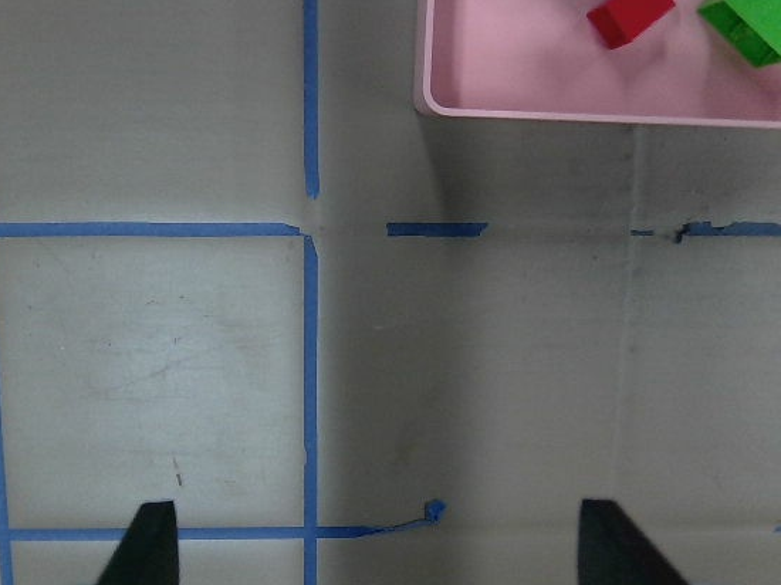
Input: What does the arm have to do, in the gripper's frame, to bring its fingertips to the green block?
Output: right 25.6cm, up 20.0cm and forward 29.7cm
